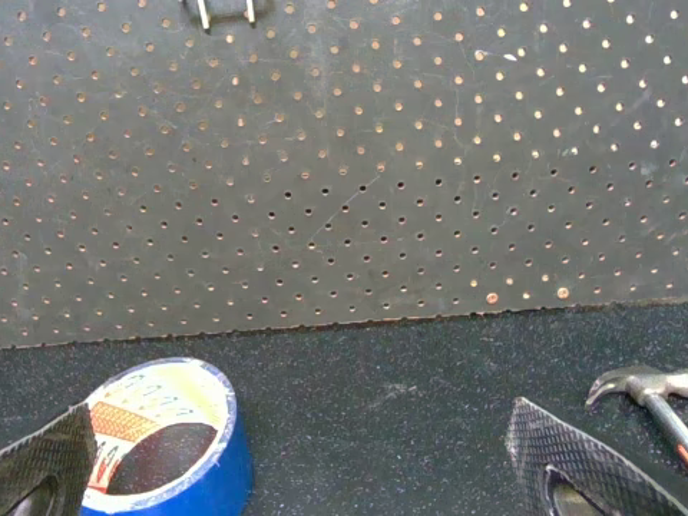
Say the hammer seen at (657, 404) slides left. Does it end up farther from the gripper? no
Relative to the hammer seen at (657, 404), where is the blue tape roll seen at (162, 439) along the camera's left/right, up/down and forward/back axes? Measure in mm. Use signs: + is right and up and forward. [-275, -29, 30]
